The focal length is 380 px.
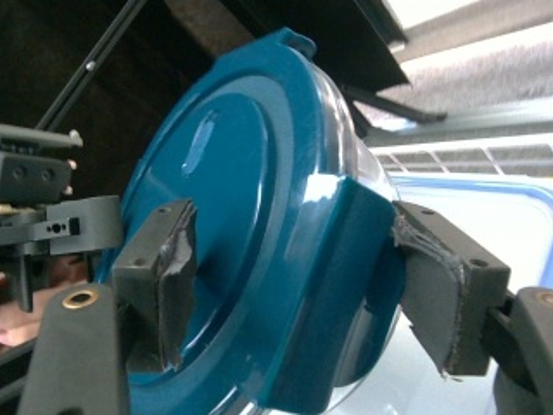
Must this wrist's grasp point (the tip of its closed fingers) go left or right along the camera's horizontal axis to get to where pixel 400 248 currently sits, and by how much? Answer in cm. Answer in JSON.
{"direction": "right", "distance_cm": 2.4}

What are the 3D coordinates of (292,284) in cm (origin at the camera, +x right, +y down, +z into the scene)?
(0.3, 1.5, 7.3)

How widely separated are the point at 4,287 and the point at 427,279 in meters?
0.250

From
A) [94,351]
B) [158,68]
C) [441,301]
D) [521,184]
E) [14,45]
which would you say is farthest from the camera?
[158,68]

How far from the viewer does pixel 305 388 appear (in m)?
0.073

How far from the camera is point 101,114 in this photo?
3.563ft

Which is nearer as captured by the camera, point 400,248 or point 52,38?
point 400,248

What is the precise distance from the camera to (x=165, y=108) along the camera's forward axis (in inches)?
47.76

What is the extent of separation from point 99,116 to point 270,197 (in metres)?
1.154

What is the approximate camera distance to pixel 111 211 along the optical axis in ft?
0.551

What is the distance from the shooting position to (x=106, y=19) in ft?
3.532

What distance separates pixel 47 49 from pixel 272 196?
1.176 m

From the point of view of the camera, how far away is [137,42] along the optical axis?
1140mm

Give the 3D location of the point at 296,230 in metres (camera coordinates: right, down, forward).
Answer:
(0.004, 0.005, 0.078)

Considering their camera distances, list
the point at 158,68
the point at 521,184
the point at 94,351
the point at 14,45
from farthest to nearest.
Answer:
the point at 158,68
the point at 14,45
the point at 521,184
the point at 94,351

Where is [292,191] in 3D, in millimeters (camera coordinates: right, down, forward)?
(4, -4, 84)

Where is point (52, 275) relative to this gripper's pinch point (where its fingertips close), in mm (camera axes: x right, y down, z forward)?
(-140, 35, 110)

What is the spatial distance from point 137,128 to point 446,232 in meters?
1.206

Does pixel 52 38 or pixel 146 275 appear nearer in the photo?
pixel 146 275

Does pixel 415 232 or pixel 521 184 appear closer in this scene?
pixel 415 232

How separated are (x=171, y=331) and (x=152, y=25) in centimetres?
130.5

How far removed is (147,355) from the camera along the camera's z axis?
6.9cm

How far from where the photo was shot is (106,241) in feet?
0.548

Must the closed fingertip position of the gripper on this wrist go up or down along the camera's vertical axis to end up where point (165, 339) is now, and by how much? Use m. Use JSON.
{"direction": "down", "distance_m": 0.018}

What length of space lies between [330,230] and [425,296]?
0.084 ft

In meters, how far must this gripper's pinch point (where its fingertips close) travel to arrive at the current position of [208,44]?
1.334

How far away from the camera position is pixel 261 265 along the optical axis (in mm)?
84
